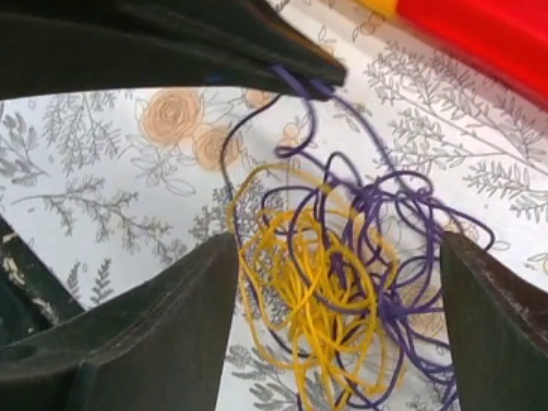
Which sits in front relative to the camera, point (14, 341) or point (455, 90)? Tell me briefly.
Point (455, 90), I think.
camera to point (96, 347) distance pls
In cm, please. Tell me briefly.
Looks like 8.3 centimetres.
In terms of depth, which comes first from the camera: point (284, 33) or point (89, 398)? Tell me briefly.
Pretty sure it's point (89, 398).
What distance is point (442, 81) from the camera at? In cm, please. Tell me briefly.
30.7 centimetres or so.
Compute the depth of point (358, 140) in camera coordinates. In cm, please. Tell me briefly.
That's 31.5 centimetres.
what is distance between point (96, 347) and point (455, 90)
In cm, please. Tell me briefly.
That's roughly 26.3 centimetres.
